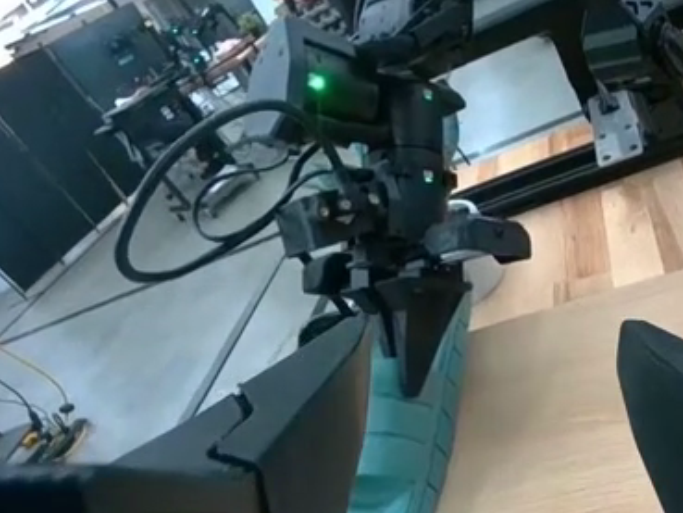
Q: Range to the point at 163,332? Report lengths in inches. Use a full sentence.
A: The range from the camera to the point at 163,332 is 120.7 inches.
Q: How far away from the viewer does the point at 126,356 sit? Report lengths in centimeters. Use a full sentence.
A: The depth of the point at 126,356 is 308.1 centimeters.
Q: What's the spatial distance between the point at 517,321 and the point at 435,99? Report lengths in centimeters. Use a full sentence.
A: The point at 517,321 and the point at 435,99 sit about 19.2 centimeters from each other.
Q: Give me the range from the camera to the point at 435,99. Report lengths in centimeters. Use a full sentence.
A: The camera sees the point at 435,99 at a depth of 39.2 centimeters.
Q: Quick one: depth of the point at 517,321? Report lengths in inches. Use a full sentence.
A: The distance between the lens and the point at 517,321 is 18.5 inches.
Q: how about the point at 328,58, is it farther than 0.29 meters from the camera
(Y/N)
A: Y
